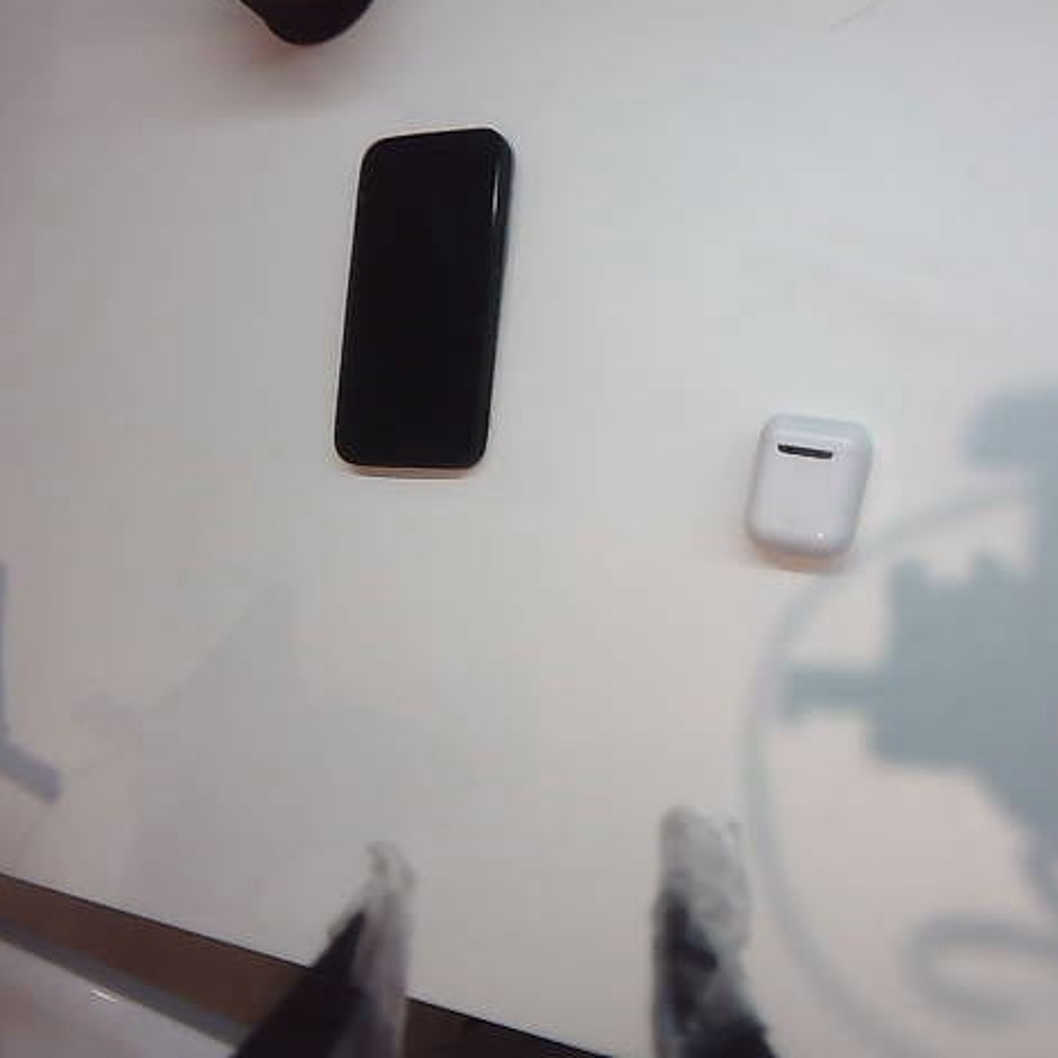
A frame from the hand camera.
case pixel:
(808, 482)
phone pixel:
(426, 297)
